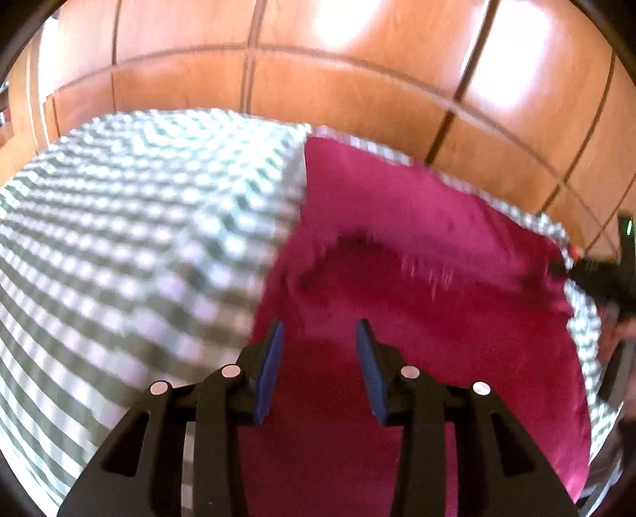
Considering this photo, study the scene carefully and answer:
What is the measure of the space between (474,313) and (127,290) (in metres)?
0.277

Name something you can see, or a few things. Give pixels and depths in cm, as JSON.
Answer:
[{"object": "green-and-white checked bedcover", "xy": [139, 223], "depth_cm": 18.2}, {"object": "magenta garment", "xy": [429, 247], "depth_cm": 20.5}]

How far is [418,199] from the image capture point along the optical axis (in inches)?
8.63

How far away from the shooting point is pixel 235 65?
32.9 cm

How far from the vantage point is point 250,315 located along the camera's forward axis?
5.99 inches

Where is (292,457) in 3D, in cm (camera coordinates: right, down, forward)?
(-1.2, 9.5, 9.1)

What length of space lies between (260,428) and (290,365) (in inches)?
1.57

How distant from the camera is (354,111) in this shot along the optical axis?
395mm

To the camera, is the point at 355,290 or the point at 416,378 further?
the point at 355,290

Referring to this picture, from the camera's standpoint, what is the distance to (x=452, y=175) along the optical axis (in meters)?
0.455

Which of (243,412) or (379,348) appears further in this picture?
(379,348)

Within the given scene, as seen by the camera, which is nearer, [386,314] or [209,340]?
[209,340]

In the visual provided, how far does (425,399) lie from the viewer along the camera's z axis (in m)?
0.062

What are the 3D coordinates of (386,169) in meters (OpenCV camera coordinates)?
(0.074, -0.100, 0.237)

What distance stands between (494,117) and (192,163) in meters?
0.554

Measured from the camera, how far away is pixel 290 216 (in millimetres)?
218

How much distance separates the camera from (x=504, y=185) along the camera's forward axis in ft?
1.435

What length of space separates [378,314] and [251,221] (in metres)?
0.128
